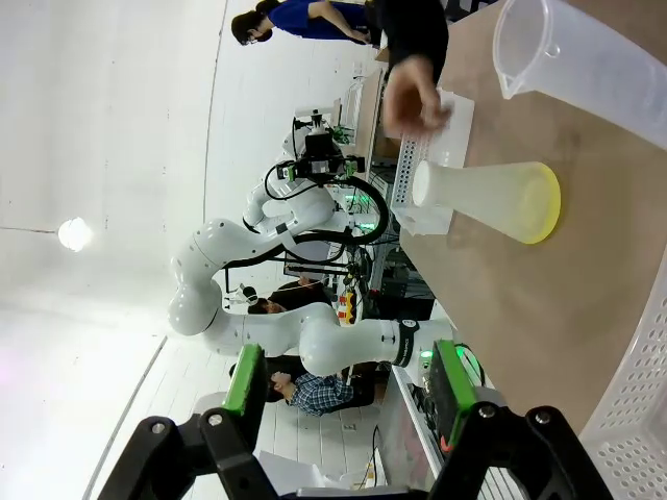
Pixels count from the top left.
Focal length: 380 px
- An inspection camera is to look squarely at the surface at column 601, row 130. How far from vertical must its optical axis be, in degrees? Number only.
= 0
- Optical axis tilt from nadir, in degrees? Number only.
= 84
